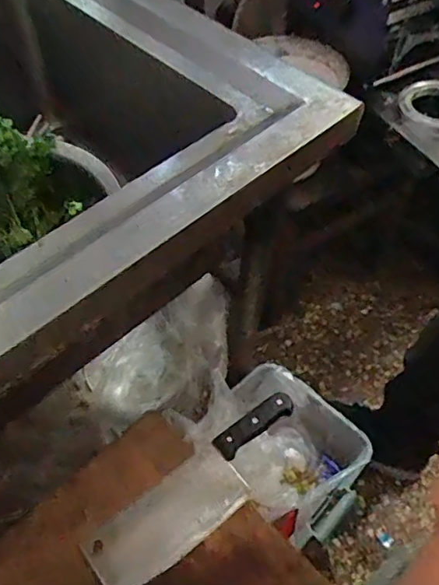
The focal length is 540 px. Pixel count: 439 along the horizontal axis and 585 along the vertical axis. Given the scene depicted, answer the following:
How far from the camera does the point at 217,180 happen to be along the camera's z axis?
47.6 centimetres

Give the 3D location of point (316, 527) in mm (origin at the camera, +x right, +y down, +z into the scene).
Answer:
(137, 333, 747)

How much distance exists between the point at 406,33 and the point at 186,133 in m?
0.428

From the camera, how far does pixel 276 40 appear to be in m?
0.997

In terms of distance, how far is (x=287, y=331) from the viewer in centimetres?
129.6

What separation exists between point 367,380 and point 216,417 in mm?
560

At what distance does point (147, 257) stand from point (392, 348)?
985 mm

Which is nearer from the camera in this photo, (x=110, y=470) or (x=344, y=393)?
(x=110, y=470)

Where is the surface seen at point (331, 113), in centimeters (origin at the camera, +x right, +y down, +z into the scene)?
(11.0, -17.5, 54.2)

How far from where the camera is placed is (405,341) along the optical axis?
1.298m

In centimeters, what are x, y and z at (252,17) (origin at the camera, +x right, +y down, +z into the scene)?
(6.5, -55.0, 110.7)

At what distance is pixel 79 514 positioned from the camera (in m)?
0.587

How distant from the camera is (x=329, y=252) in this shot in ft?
4.132

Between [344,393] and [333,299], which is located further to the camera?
[333,299]

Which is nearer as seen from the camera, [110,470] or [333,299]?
[110,470]

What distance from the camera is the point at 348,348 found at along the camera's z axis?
1288 millimetres

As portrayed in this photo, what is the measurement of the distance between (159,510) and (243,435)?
134 mm

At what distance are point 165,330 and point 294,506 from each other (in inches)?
15.50

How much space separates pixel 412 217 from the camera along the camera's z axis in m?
1.293

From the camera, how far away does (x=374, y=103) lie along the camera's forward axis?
973 mm

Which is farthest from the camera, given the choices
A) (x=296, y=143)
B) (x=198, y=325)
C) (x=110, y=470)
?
(x=198, y=325)

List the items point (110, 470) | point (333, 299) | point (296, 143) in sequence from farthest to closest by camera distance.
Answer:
point (333, 299) > point (110, 470) > point (296, 143)

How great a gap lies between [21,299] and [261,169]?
0.238 meters
